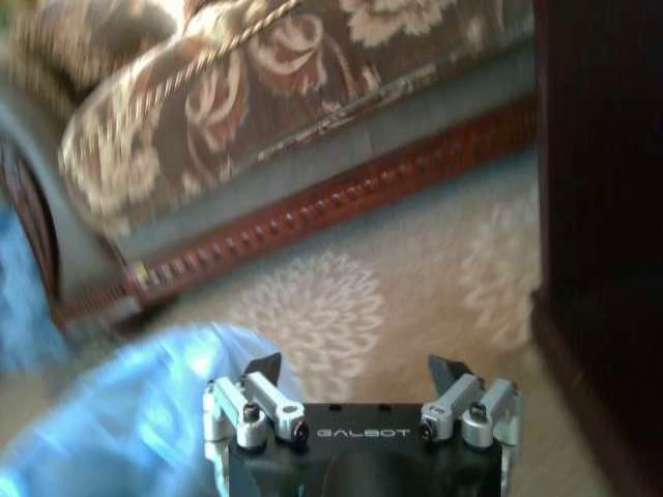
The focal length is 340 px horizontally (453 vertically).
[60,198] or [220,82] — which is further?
[60,198]

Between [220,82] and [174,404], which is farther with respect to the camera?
[220,82]

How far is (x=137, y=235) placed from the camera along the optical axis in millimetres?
834

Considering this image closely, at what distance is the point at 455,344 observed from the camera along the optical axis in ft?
1.865

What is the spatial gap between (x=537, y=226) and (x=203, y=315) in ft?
2.723

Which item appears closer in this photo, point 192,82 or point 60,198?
point 192,82

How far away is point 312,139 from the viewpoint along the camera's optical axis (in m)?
0.665

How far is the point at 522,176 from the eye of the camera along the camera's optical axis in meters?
0.795

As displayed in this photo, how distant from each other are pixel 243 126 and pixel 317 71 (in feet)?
0.526

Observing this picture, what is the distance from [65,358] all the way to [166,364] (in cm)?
101.8

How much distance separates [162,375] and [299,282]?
1.766ft

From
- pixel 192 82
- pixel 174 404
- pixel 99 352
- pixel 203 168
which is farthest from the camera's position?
pixel 99 352

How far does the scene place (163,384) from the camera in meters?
0.321

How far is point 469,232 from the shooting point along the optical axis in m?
0.740

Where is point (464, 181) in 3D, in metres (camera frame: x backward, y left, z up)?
(-0.871, -0.337, 0.141)

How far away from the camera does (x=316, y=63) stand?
1.970 ft

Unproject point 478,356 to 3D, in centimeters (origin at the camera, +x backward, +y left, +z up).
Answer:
(-53.6, -22.9, -12.2)

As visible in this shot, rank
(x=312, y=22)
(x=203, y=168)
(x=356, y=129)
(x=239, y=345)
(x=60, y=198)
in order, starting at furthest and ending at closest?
1. (x=60, y=198)
2. (x=356, y=129)
3. (x=203, y=168)
4. (x=312, y=22)
5. (x=239, y=345)

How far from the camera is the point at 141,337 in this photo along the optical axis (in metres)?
0.991

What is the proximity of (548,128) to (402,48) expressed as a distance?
293 mm

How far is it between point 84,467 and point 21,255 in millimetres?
1107

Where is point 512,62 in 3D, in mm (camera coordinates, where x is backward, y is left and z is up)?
(-675, -359, 290)

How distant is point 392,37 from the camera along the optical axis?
581mm
